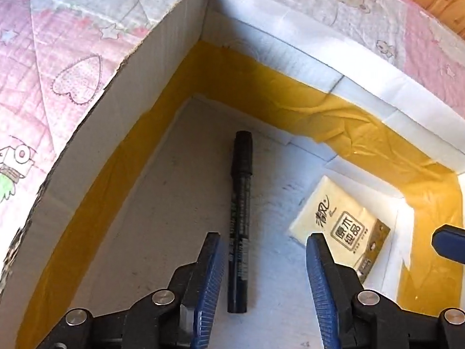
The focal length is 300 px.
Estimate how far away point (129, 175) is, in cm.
16.8
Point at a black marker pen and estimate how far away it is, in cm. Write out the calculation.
Pixel: (243, 142)
Edge pixels: (236, 313), (243, 130)
Apparent size = √((243 − 236)² + (313 − 130)²) = 183 px
Physical size ≈ 13.5 cm
Depth = focal length × physical size ÷ apparent size = 300 × 13.5 ÷ 183 = 22.1 cm
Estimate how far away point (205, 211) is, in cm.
20.9
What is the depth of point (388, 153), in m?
0.21
